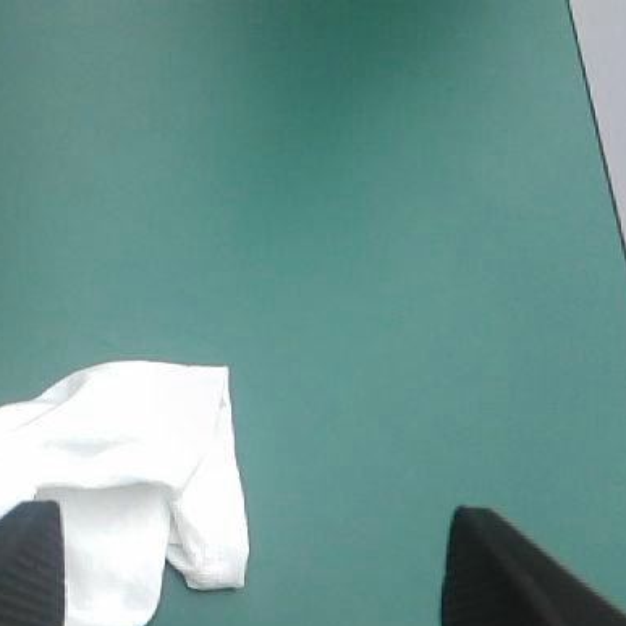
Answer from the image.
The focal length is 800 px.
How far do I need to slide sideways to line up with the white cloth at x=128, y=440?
5.5 centimetres to the left
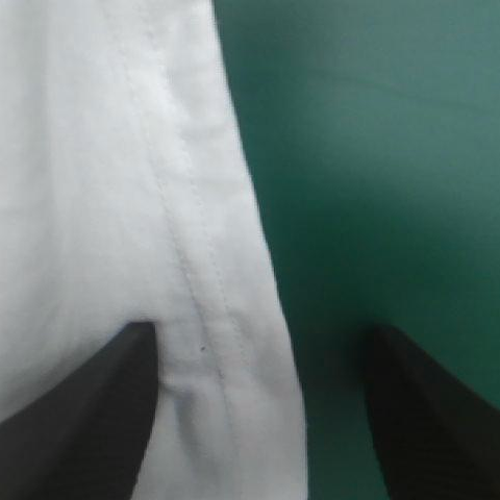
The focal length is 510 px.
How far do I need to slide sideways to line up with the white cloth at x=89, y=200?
3.6 centimetres to the left
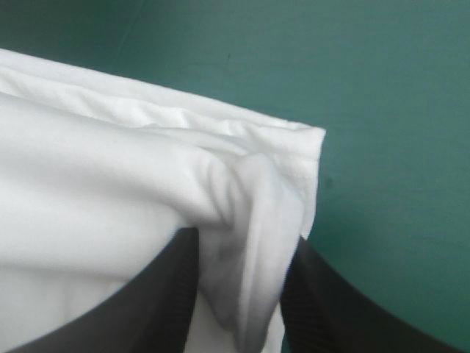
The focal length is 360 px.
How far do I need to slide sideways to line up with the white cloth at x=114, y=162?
4.2 centimetres to the left
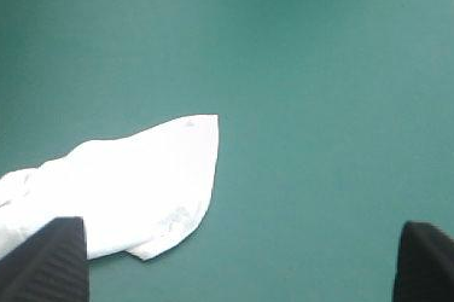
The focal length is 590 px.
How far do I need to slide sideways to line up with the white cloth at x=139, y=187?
7.3 centimetres to the left
